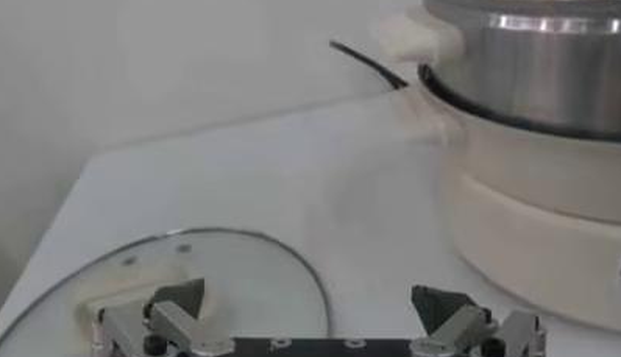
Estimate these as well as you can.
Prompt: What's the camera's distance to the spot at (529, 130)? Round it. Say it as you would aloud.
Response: Eleven inches

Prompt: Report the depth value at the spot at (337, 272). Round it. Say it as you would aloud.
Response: Seventeen inches

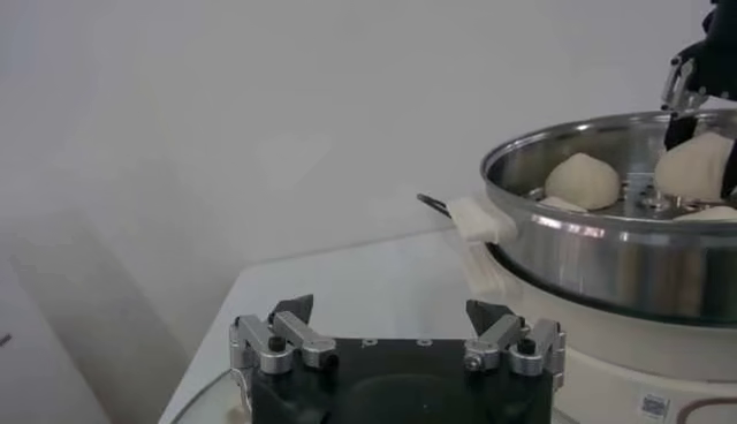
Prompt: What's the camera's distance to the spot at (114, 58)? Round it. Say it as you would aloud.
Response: Twenty-four inches

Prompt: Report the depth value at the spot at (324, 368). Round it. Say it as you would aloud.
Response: Six inches

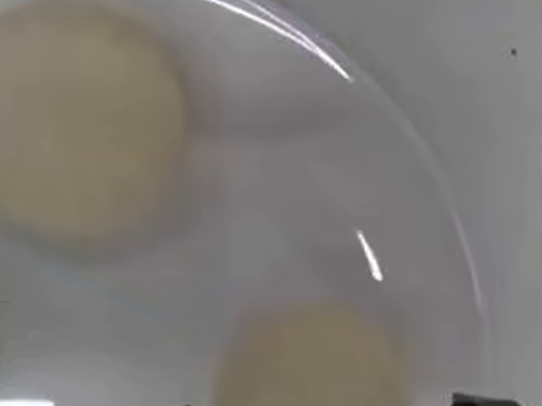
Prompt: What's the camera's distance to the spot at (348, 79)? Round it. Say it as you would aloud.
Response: Ten inches

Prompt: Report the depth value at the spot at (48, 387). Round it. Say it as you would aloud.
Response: Nine inches

